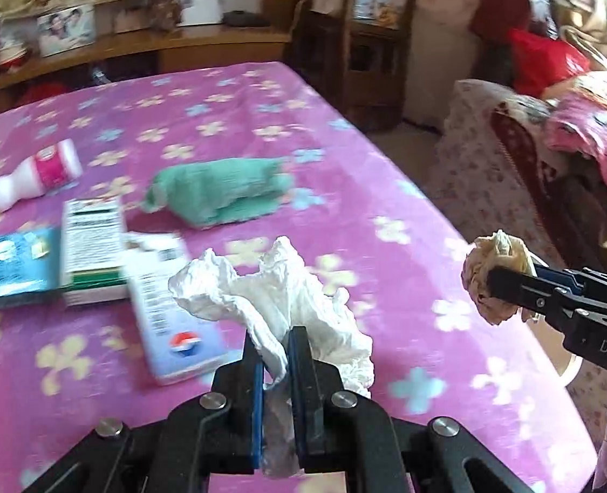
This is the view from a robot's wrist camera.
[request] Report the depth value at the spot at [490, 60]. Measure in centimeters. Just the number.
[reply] 124.3
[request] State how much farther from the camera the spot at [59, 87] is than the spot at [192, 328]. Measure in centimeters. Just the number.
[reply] 78.2
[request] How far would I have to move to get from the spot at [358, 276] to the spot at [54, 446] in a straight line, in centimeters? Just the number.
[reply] 26.6
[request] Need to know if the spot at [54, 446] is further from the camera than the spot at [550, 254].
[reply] no
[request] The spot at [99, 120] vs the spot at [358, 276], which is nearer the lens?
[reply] spot at [358, 276]
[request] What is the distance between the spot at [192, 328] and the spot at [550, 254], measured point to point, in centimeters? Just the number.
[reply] 78.9
